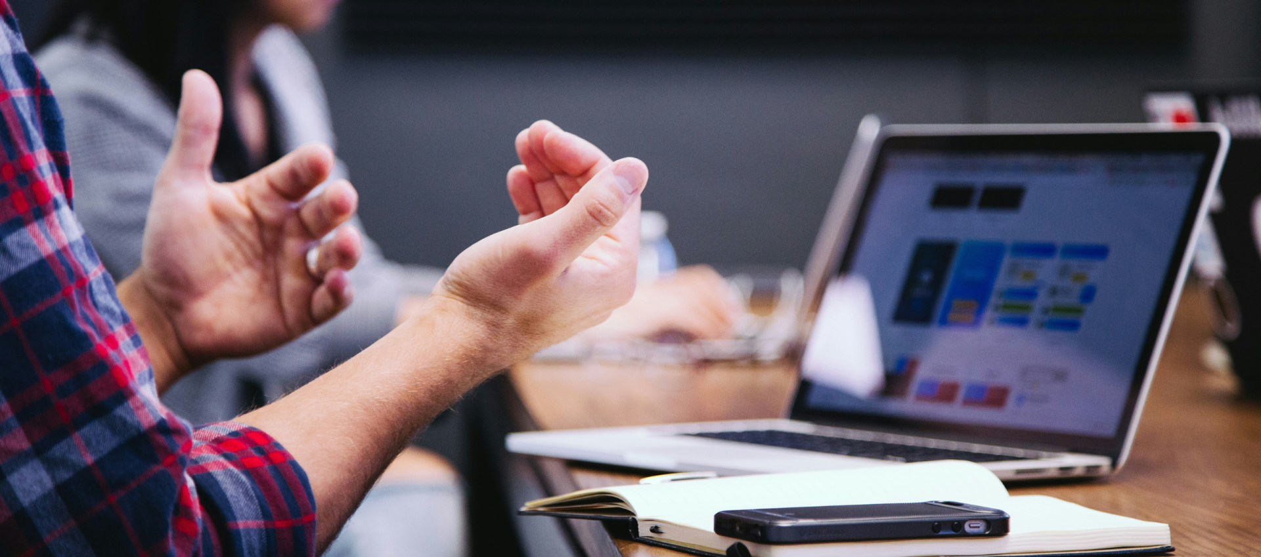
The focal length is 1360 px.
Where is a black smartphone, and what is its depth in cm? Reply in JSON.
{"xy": [863, 523], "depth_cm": 50.6}
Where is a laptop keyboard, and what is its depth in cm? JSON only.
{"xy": [851, 445], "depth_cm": 72.1}
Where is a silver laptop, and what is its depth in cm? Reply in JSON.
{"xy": [971, 305], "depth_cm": 77.0}
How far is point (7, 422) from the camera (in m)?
0.508
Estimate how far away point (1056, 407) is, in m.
0.711
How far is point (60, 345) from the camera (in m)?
0.512
